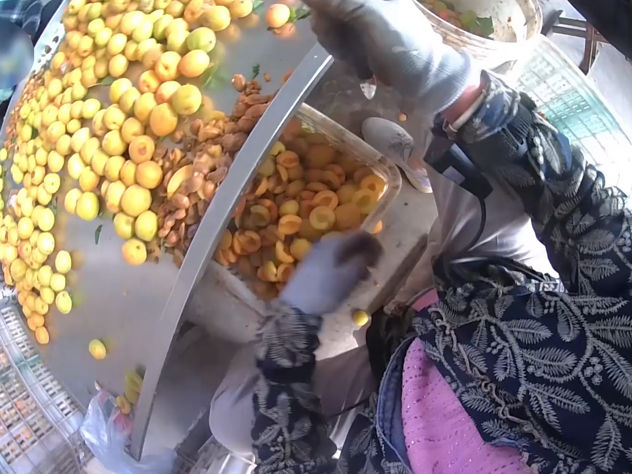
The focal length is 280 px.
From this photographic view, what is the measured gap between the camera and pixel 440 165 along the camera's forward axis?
0.725ft

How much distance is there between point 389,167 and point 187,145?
0.32 metres

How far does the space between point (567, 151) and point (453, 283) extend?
0.722ft

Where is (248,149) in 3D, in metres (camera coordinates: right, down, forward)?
(-0.076, -0.097, 0.299)

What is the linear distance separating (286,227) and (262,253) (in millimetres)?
93

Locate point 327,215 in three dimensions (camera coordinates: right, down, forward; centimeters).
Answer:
(1.9, -3.5, 47.2)

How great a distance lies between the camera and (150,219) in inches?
13.73

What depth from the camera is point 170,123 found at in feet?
1.12

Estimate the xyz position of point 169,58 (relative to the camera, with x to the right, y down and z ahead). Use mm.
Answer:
(-221, -260, 312)

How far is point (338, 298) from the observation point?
28.9 cm

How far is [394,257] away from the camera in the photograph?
0.73 m

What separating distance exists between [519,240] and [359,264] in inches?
8.25

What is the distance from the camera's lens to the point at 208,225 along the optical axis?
1.019 ft

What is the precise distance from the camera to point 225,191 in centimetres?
30.5

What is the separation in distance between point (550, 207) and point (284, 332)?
0.933ft

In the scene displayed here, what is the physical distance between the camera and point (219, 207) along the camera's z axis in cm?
30.8

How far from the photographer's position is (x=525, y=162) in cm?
18.2
